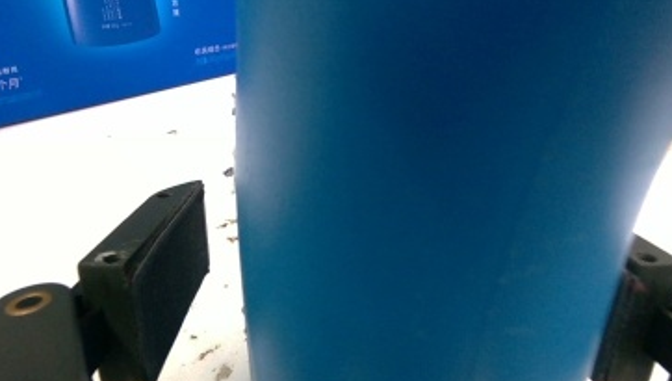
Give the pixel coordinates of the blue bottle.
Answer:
[444,183]

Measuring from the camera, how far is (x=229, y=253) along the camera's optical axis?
0.184 meters

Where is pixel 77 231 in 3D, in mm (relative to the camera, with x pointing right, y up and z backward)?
(-126, -20, -190)

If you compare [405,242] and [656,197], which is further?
[656,197]

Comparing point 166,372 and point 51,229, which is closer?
point 166,372

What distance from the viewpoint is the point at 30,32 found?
0.264 metres

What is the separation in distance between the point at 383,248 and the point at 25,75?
331mm

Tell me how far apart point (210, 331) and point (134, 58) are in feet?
0.863

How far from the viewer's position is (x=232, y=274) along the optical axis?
174 mm

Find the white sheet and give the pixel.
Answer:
(45, 201)

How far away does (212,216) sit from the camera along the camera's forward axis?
0.206 m

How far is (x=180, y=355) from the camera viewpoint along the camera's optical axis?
140 mm

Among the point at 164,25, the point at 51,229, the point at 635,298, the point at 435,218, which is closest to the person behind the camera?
the point at 435,218

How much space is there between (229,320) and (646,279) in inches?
5.12

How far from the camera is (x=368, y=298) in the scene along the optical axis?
0.161 ft

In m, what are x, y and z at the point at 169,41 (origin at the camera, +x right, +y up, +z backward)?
(-0.142, 0.127, -0.334)

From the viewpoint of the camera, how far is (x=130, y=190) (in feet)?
0.724

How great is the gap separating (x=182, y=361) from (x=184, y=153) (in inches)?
6.01

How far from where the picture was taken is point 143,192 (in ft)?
0.722
